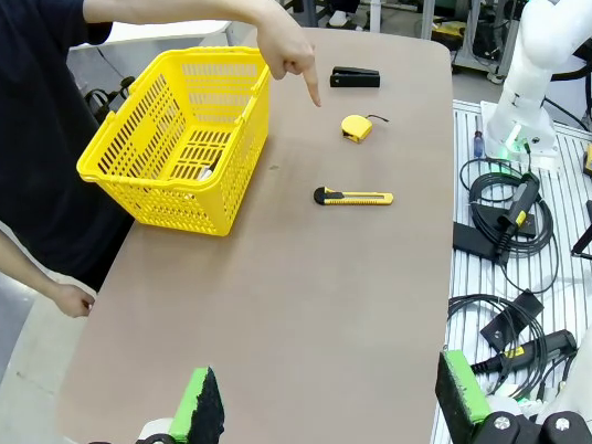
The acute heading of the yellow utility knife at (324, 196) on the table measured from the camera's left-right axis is 8 deg.
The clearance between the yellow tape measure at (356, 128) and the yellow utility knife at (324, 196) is 5.3 inches.
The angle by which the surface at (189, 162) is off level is 1 deg.
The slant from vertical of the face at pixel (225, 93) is 1 deg.
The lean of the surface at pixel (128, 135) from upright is 8 deg.
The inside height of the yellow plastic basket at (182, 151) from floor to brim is 7.3 inches.
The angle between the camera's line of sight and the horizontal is 55 deg.
